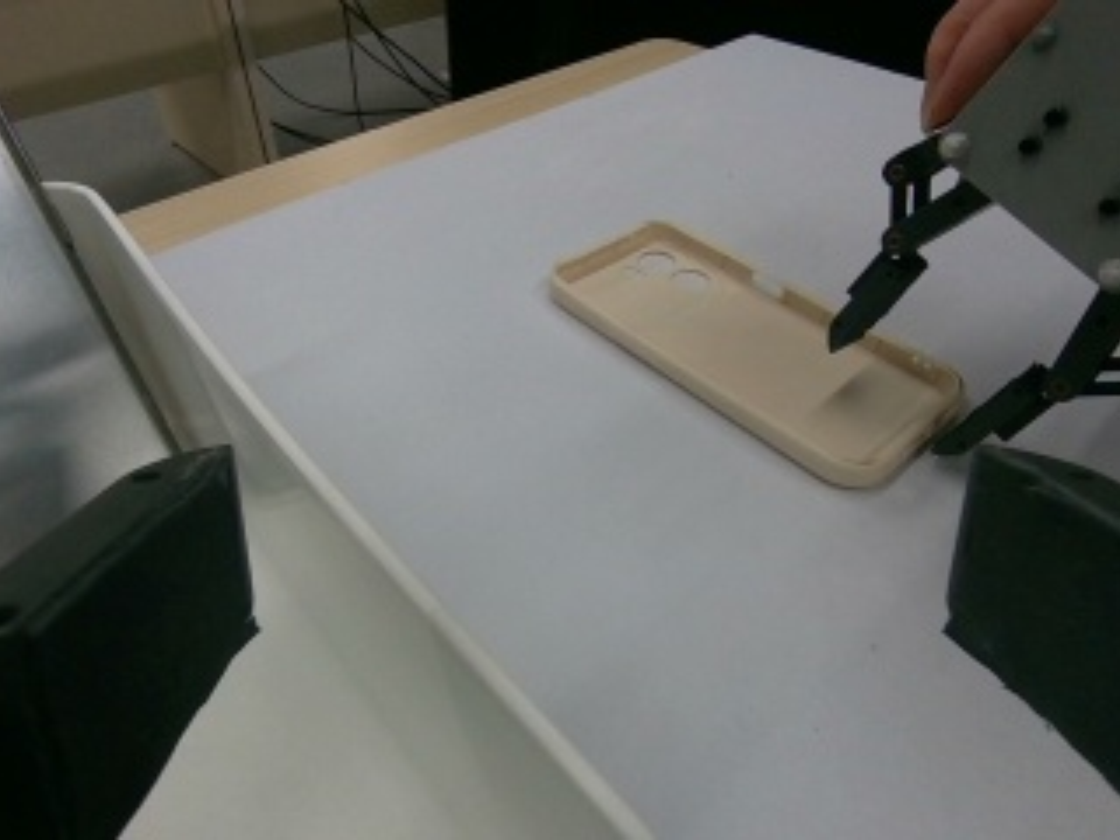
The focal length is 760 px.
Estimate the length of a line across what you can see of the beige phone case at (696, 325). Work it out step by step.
Physical size ≈ 17.3 cm
Opposite edges: (569, 260), (924, 443)
Size in pixels = √((924 - 569)² + (443 - 260)²) = 399 px
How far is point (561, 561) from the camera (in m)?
0.244
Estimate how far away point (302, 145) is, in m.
1.908
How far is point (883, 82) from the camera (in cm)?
55.0
